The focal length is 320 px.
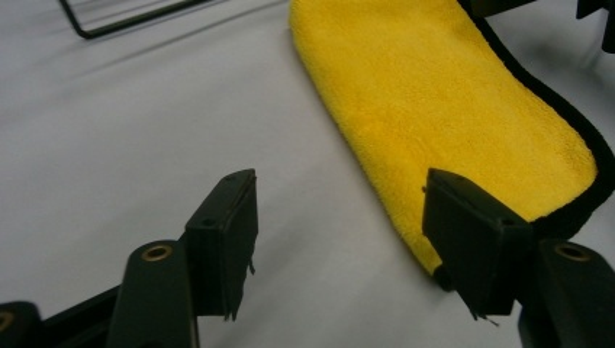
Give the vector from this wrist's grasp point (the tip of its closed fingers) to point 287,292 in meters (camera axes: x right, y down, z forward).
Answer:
(-0.018, 0.044, 0.024)

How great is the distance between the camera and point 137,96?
0.17 m

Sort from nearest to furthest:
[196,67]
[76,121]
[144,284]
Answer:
[144,284], [76,121], [196,67]

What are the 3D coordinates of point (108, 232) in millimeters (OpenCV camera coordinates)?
(-86, 25, 135)

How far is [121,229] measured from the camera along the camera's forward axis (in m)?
0.14

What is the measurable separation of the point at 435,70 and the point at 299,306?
7.04 inches

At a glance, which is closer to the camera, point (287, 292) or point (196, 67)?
point (287, 292)

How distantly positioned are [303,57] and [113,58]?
0.372 ft

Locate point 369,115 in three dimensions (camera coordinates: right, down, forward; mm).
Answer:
(36, -34, 184)

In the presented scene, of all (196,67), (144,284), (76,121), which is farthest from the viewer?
(196,67)

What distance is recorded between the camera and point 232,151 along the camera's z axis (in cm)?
16.7

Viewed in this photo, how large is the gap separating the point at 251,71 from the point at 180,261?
0.16m

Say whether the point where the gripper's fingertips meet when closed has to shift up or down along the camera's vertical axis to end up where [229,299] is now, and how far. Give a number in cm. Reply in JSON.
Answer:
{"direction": "down", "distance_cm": 2.2}

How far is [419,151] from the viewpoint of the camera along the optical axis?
17.6cm

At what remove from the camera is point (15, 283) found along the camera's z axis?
0.391 ft

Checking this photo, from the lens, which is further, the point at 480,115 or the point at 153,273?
the point at 480,115

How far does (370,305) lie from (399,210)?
0.156 feet

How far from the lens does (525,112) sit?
21.5 cm

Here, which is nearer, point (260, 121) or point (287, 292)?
point (287, 292)

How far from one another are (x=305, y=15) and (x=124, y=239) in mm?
175

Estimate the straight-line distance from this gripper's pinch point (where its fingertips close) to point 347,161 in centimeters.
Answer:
6.8

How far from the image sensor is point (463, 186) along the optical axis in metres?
0.09

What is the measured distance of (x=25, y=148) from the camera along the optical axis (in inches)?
5.74

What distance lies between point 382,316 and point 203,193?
0.329 ft

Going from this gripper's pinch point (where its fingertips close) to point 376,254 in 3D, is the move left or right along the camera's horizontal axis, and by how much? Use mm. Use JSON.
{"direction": "right", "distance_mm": 24}

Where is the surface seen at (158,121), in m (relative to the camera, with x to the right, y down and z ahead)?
(-0.080, -0.028, 0.168)

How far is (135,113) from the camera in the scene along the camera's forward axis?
0.548ft
